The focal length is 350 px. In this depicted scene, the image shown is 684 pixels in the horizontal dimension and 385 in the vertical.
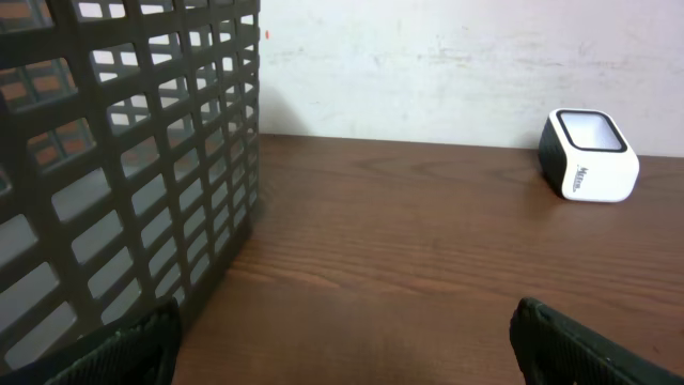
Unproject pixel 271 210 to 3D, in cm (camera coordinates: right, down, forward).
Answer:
(-8.9, 2.1, 43.0)

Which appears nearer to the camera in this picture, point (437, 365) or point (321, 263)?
point (437, 365)

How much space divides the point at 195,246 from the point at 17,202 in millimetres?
166

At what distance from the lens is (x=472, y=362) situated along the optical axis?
0.864 ft

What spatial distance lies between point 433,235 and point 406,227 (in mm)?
32

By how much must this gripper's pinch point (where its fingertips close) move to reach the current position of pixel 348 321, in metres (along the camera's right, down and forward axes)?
(0.005, 0.075, 0.199)

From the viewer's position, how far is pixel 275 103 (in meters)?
0.584

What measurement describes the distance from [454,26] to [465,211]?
0.268 meters

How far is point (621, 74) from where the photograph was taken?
0.505m

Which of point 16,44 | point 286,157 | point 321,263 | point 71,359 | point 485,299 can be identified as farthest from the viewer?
point 286,157

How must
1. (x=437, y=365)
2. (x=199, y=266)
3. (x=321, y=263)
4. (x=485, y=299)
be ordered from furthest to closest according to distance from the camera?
1. (x=321, y=263)
2. (x=485, y=299)
3. (x=199, y=266)
4. (x=437, y=365)

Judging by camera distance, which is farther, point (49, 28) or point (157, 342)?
point (49, 28)

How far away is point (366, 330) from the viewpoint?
0.286 m

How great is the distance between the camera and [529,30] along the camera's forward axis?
48.6 cm

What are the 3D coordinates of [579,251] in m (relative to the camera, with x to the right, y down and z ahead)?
(0.255, 0.063, 0.372)

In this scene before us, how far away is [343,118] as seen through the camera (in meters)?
0.584

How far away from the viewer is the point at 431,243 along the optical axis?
38.1 cm

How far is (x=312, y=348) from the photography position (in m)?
0.272

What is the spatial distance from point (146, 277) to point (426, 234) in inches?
11.16

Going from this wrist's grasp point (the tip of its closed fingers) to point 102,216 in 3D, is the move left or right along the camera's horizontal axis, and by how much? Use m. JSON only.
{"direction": "left", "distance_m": 0.111}

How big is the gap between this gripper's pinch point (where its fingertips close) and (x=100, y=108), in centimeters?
13.6

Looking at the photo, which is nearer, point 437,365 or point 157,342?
point 157,342

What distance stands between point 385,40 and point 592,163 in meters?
0.320

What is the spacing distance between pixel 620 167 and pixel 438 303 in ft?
0.980

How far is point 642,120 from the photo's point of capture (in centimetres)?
53.8

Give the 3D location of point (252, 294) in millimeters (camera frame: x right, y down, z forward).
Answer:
(-84, 93, 318)

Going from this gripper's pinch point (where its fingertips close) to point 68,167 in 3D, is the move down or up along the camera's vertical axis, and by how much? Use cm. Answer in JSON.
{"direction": "up", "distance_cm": 4.4}
